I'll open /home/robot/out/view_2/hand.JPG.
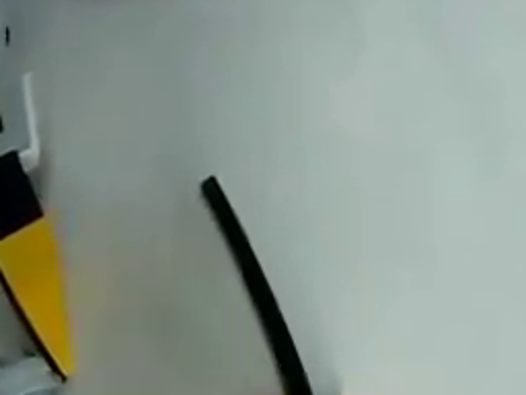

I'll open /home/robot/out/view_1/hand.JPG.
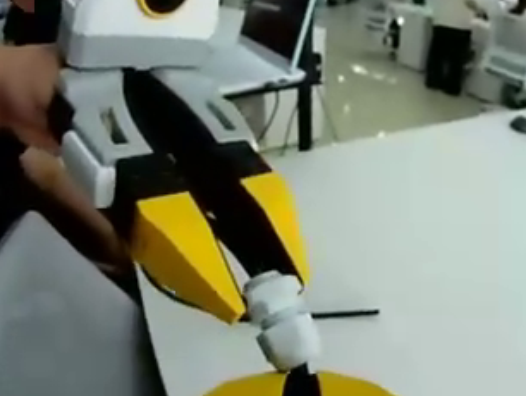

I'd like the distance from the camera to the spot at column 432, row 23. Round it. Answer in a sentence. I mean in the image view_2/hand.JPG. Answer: The camera's distance to the spot at column 432, row 23 comes out to 21 centimetres.
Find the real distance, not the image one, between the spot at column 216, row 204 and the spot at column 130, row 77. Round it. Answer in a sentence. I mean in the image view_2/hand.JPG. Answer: A string stretched from the spot at column 216, row 204 to the spot at column 130, row 77 would measure 8 centimetres.
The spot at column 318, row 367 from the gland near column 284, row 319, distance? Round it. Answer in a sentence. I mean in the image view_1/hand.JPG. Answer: The 3D distance between the spot at column 318, row 367 and the gland near column 284, row 319 comes to 25 centimetres.
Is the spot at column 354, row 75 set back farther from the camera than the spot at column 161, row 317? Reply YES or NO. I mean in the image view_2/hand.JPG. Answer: YES
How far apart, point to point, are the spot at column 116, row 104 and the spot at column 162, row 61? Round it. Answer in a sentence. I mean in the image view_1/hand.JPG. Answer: Measured in 3D, the distance from the spot at column 116, row 104 to the spot at column 162, row 61 is 4 centimetres.
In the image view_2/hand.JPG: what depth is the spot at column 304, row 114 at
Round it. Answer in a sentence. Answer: The estimated depth of the spot at column 304, row 114 from the camera is 18 centimetres.
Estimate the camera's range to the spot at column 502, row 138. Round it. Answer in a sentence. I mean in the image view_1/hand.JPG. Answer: The distance between the lens and the spot at column 502, row 138 is 73 centimetres.
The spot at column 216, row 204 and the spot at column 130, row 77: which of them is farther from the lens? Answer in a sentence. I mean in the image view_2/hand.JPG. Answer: Comparing the spot at column 130, row 77 and the spot at column 216, row 204, the more distant object is the spot at column 130, row 77.
